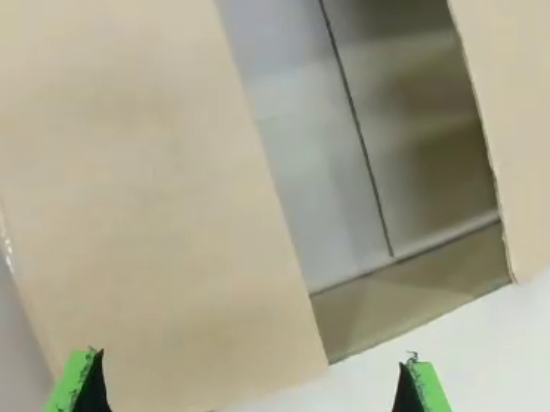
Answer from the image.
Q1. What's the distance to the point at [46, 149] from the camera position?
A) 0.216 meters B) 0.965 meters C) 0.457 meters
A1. A) 0.216 meters

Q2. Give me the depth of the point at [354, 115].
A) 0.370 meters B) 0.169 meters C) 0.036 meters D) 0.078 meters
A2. A) 0.370 meters

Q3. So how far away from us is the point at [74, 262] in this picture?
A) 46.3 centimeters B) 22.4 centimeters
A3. B) 22.4 centimeters

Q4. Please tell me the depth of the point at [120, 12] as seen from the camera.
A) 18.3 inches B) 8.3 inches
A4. B) 8.3 inches

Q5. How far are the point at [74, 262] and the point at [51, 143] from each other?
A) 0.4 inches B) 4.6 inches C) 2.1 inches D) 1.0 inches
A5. C) 2.1 inches

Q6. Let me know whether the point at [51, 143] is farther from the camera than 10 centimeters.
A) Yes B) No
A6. A) Yes

